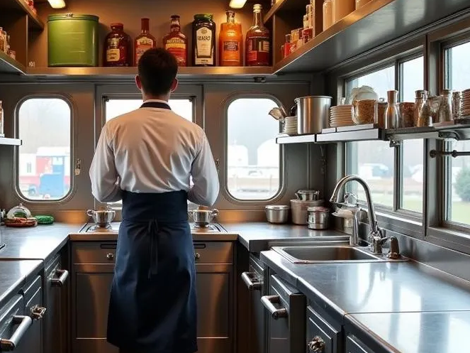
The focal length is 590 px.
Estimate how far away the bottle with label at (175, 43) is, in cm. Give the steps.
Edges: (178, 15), (178, 65)
Real size ≈ 33.6 cm
Size in pixels = 65 − 15 = 50 px
Depth = focal length × real size / size in pixels = 590 × 33.6 / 50 = 396.5 cm
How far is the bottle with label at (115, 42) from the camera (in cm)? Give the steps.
Edges: (117, 23), (117, 66)
Real size ≈ 29.5 cm
Size in pixels = 66 − 23 = 43 px
Depth = focal length × real size / size in pixels = 590 × 29.5 / 43 = 404.8 cm
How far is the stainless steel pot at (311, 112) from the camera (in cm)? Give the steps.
Edges: (313, 95), (313, 134)
Real size ≈ 22.0 cm
Size in pixels = 134 − 95 = 39 px
Depth = focal length × real size / size in pixels = 590 × 22.0 / 39 = 332.8 cm
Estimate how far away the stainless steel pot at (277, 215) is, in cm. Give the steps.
Edges: (265, 214), (289, 214)
Real size ≈ 16.4 cm
Size in pixels = 289 − 265 = 24 px
Depth = focal length × real size / size in pixels = 590 × 16.4 / 24 = 403.2 cm
